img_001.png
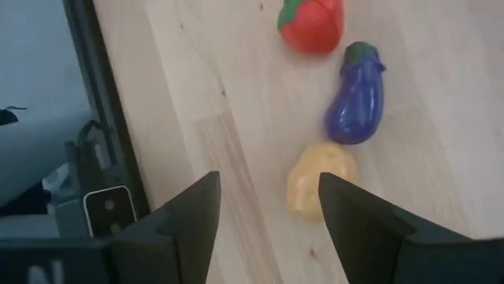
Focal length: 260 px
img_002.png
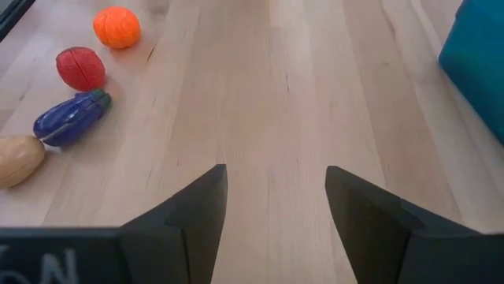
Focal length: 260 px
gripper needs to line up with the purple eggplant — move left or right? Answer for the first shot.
right
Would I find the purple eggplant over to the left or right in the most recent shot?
left
